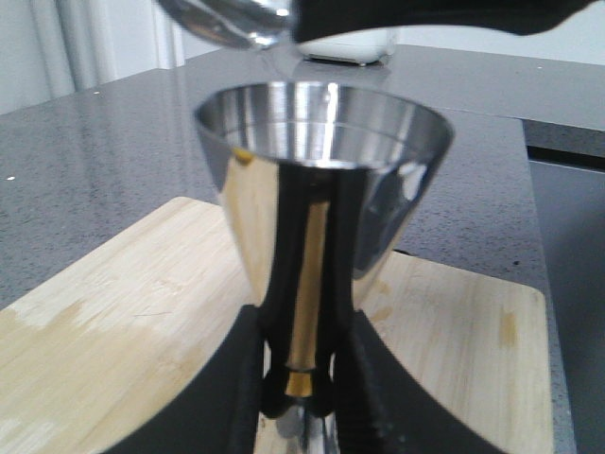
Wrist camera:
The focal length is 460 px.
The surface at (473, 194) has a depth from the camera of 18.3 inches.
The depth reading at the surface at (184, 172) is 18.5 inches.
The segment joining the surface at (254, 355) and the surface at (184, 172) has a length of 15.9 inches.
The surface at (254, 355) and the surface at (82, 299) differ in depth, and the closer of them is the surface at (254, 355).
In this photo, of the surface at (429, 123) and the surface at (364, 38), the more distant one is the surface at (364, 38).
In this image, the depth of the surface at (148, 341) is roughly 9.6 inches.
